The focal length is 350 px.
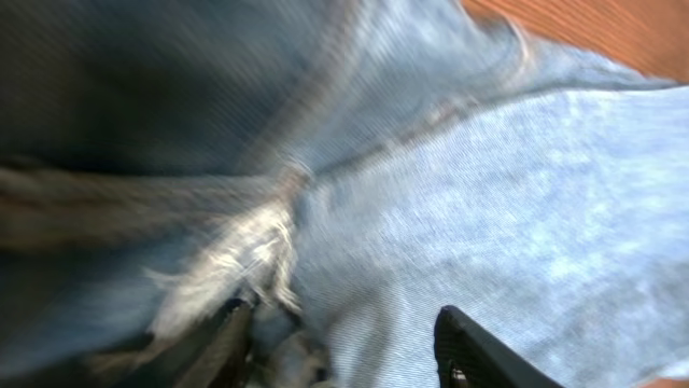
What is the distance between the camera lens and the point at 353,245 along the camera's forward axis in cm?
15.3

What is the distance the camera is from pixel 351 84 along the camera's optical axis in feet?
0.483

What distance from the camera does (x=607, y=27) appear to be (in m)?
0.242

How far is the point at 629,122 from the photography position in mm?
262

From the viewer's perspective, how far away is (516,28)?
194mm

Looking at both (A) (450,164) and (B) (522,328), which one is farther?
(B) (522,328)

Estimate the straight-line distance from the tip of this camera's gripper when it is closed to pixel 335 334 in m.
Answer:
0.063

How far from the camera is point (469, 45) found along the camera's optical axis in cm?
17.7

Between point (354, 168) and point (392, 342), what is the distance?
0.275ft

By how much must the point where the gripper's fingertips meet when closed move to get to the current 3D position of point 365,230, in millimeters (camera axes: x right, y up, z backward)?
(10, 18, -60)

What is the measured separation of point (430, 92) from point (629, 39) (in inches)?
8.03

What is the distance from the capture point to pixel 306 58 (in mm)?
135

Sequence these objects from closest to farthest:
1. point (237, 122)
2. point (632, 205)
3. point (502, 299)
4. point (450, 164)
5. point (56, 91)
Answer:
point (56, 91)
point (237, 122)
point (450, 164)
point (502, 299)
point (632, 205)

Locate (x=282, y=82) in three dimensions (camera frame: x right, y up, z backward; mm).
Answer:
(-24, 42, -132)

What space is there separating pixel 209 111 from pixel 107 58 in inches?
1.26

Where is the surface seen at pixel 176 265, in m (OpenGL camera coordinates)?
(-0.058, -0.024, -0.119)

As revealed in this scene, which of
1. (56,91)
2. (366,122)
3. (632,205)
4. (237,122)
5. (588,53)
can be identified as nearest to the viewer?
(56,91)

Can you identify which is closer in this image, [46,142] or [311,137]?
[46,142]

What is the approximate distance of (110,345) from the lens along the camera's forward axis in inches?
4.32

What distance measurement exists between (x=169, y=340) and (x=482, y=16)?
0.203 metres

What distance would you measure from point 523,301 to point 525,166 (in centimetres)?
8.5

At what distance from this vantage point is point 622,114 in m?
0.257

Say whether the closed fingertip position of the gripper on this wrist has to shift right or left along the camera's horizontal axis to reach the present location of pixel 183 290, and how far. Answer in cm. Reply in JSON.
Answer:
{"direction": "left", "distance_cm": 5.5}

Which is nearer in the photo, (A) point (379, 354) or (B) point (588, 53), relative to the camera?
(A) point (379, 354)

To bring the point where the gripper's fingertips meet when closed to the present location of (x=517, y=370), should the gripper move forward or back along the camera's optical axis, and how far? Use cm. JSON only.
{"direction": "back", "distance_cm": 3.5}

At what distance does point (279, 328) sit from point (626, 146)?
0.936 ft

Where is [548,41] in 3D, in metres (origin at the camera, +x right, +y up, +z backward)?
(0.123, 0.093, -0.210)
